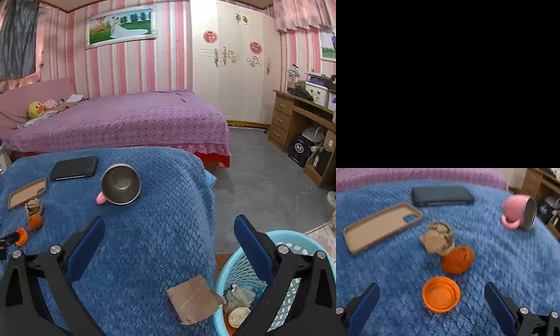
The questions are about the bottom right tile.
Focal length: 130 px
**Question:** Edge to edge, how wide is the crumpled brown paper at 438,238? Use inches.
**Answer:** 1.7

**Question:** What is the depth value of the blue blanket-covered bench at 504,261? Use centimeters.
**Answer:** 17.9

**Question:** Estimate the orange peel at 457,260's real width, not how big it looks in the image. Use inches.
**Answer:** 1.2

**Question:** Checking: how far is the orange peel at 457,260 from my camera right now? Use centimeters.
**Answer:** 15.2

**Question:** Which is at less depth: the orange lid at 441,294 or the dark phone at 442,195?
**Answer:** orange lid

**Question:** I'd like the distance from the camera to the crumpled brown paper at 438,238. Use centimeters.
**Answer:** 15.9

